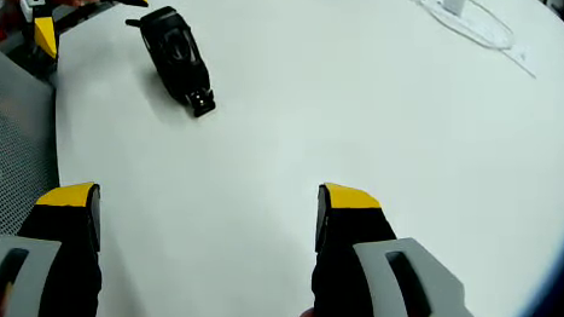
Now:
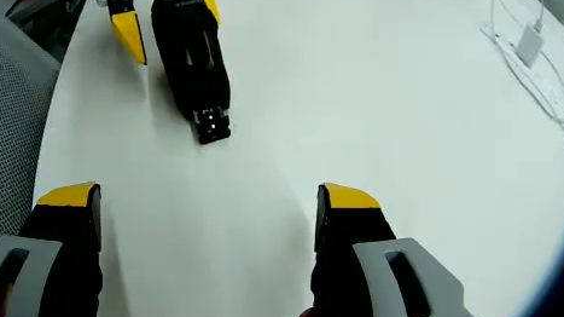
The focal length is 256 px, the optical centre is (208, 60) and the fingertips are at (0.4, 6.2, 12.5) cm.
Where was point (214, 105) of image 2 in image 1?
[199, 88]
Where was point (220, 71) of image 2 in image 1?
[200, 64]
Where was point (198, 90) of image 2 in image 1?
[185, 79]
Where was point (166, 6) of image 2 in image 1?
[150, 22]
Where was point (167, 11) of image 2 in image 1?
[152, 25]
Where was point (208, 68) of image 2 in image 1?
[191, 61]
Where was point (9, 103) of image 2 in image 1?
[18, 126]
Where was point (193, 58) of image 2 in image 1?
[181, 53]
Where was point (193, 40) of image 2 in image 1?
[178, 41]
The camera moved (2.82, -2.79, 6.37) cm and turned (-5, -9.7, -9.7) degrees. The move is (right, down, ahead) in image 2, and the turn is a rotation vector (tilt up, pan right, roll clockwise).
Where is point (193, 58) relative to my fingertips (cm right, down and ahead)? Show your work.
Same point in image 1: (181, 53)
Lens distortion: small
Corrected for the turn = (181, 53) rotated by (5, 9.7, 9.7) degrees = (228, 30)
Parallax in x = 228 - 193 = 35 px
Pixels from centre = 228 - 208 = 20 px
Depth = (focal length · move right - pixels from centre · move ahead) / parallax = (256 · 2.82 - 20 · 6.37) / 35 = (721.92 - 127.4) / 35 = 594.52 / 35 = 17.0 cm
Right of the camera = (x - centre x) · depth / focal length = (193 - 208) · 17.0 / 256 = -1.0 cm
Down from the camera = (y - centre y) · depth / focal length = (58 - 60) · 17.0 / 256 = -0.1 cm
From the fingertips = (right, down, depth) - fingertips = (-1.0, -0.1, 17.0) - (0.4, 6.2, 12.5) = (-1.4, -6.3, 4.5) cm
Would closing now pinch that exact spot? no
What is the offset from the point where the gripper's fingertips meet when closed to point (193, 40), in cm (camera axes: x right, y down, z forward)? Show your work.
Same point in image 1: (178, 41)
Lens distortion: small
Corrected for the turn = (178, 41) rotated by (5, 9.7, 9.7) degrees = (227, 17)
Parallax in x = 227 - 193 = 34 px
Pixels from centre = 227 - 208 = 19 px
Depth = (focal length · move right - pixels from centre · move ahead) / parallax = (256 · 2.82 - 19 · 6.37) / 34 = (721.92 - 121.03) / 34 = 600.89 / 34 = 17.7 cm
Right of the camera = (x - centre x) · depth / focal length = (193 - 208) · 17.7 / 256 = -1.0 cm
Down from the camera = (y - centre y) · depth / focal length = (40 - 60) · 17.7 / 256 = -1.4 cm
From the fingertips = (right, down, depth) - fingertips = (-1.0, -1.4, 17.7) - (0.4, 6.2, 12.5) = (-1.4, -7.6, 5.2) cm
Would closing now pinch that exact spot? no
